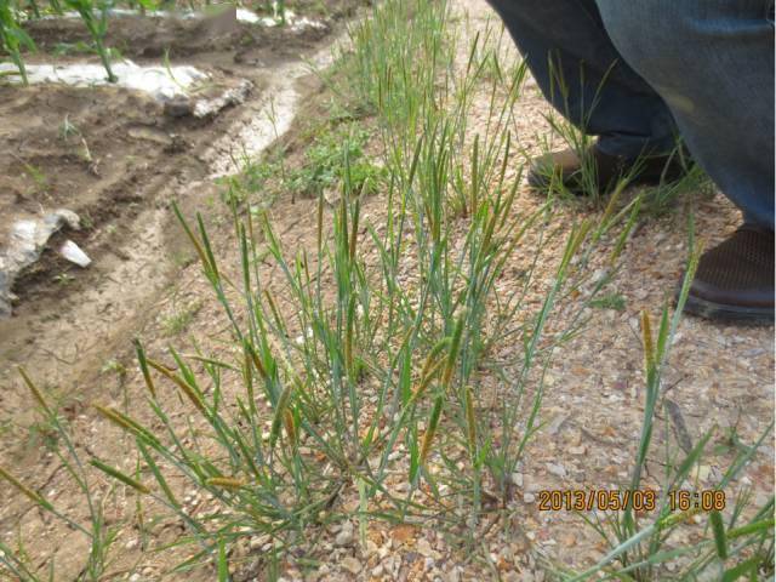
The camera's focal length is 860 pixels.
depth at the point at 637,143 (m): 1.35
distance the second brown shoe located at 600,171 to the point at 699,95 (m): 0.35
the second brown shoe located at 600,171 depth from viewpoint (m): 1.38
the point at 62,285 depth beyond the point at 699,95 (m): 0.58
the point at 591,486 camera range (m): 0.94
